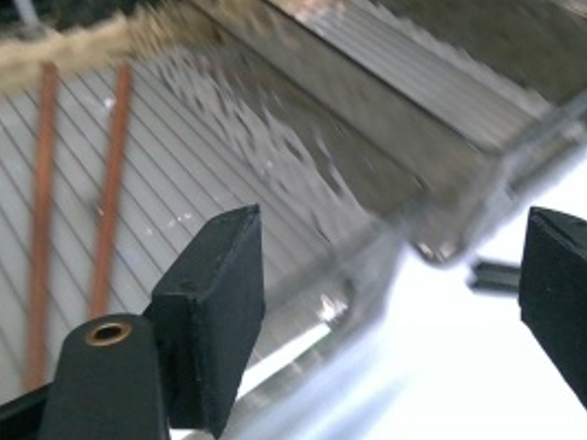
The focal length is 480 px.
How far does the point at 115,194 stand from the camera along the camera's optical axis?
0.820ft

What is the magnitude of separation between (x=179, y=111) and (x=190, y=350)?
0.797ft

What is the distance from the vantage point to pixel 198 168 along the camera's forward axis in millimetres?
265

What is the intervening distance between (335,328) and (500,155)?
8.9 cm

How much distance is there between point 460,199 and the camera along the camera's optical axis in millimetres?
190

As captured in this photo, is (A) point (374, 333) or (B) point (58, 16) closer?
(A) point (374, 333)

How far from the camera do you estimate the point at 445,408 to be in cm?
18.5

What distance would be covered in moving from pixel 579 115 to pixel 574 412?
0.441ft

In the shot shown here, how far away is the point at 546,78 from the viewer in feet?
0.987

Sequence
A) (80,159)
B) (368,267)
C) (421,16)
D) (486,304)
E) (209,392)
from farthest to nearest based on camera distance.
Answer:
(421,16), (80,159), (486,304), (368,267), (209,392)

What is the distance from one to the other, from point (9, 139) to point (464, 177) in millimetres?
239

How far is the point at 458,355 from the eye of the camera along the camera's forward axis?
7.83 inches

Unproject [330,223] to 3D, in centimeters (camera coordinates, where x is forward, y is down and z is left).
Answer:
(22.2, 0.1, -1.8)

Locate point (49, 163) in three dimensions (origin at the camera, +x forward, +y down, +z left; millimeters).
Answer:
(256, -28, 122)

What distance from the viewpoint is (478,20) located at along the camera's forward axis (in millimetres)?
316

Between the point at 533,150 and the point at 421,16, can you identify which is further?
the point at 421,16

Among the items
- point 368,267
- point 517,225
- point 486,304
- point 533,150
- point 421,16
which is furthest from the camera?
point 421,16

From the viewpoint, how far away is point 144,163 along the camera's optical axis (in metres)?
0.266

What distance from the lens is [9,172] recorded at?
10.21 inches

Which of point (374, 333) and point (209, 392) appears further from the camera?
point (374, 333)

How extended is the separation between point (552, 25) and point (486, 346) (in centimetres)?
20.9

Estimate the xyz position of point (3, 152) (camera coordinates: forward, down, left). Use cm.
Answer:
(26.8, -3.5, 15.0)

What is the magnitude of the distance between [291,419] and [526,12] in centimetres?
27.7
